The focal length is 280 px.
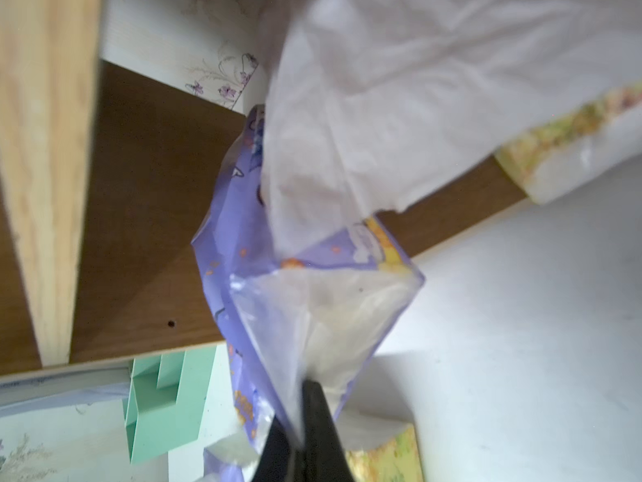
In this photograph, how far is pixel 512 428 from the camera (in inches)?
5.37

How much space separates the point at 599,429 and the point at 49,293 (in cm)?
19.5

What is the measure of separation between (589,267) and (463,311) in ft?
0.167

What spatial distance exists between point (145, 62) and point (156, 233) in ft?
0.969

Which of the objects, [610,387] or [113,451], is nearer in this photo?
[610,387]

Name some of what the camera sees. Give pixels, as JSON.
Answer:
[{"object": "pale yellow pack", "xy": [582, 122]}]

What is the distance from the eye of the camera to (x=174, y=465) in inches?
18.46

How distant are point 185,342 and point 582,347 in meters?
0.214

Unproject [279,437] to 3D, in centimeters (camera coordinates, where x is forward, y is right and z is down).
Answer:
(7.1, -1.1, 4.8)

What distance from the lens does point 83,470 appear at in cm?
46.4

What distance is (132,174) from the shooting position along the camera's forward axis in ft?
0.699

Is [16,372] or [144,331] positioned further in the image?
[144,331]

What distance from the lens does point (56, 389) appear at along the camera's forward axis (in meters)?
0.325

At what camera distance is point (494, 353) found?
0.142 m

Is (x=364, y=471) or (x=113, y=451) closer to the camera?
(x=364, y=471)

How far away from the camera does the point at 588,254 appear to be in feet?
0.399

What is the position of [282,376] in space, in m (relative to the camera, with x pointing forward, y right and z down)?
(0.081, -0.012, 0.037)

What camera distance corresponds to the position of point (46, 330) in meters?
0.088
